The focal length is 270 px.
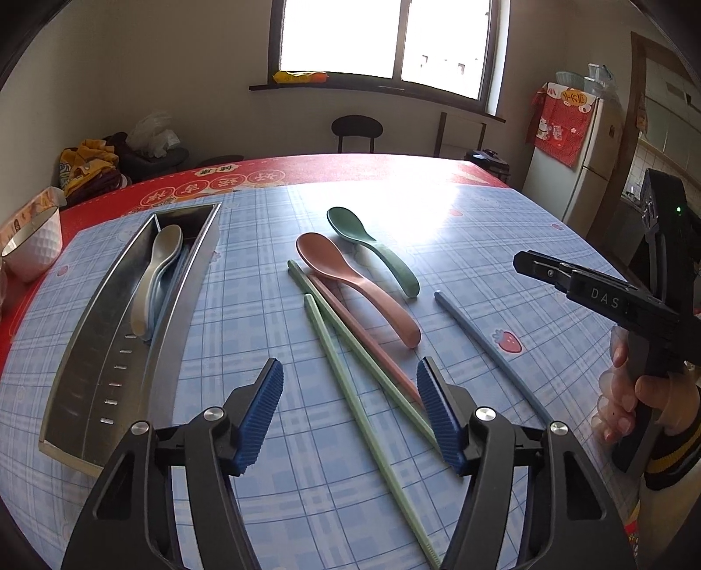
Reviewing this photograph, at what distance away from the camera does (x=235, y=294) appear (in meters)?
0.22

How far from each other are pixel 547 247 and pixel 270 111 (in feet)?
4.00

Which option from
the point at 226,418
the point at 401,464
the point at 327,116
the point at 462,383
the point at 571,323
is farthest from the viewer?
the point at 327,116

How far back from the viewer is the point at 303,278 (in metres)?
0.23

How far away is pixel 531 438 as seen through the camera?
6.4 centimetres

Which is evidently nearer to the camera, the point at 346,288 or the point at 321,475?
the point at 321,475

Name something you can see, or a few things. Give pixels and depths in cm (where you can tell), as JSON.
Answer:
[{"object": "blue chopstick", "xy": [493, 354], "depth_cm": 18.9}, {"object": "long metal tray", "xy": [88, 351]}, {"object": "fridge", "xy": [554, 183], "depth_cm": 129.7}, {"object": "green spoon", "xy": [377, 250], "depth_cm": 25.3}, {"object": "grey spoon", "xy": [156, 281], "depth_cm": 19.4}, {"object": "pink chopstick", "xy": [374, 344], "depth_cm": 18.8}]

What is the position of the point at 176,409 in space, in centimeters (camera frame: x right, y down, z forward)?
(-11.3, 7.7, 13.9)

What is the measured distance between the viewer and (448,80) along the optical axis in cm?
122.9

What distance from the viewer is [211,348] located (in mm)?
179

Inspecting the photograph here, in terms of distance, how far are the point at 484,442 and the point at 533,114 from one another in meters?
2.19

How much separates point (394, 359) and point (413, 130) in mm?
1485

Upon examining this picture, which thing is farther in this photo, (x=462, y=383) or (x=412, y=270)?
(x=412, y=270)

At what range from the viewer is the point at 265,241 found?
28.6 cm

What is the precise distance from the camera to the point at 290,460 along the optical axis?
12.8cm

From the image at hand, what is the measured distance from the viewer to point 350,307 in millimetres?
222

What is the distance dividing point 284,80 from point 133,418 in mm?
1325

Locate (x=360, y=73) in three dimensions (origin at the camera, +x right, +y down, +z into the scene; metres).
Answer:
(0.066, -1.161, 1.093)
